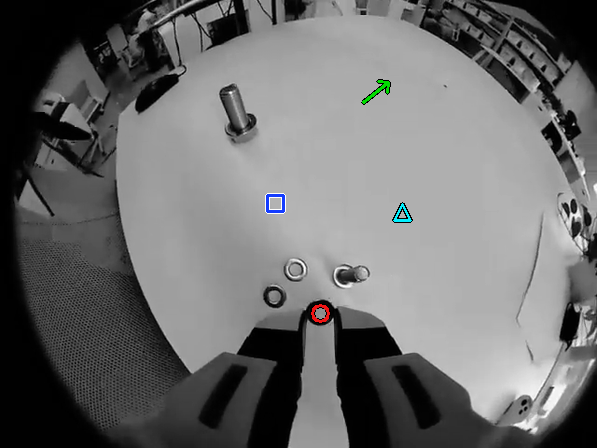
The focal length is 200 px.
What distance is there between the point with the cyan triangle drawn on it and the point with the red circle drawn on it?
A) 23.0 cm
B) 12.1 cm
B
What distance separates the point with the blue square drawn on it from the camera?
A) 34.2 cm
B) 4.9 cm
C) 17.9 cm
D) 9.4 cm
C
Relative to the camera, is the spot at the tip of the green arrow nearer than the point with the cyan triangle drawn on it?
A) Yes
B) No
B
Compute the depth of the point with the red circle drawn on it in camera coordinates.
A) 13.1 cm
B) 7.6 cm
A
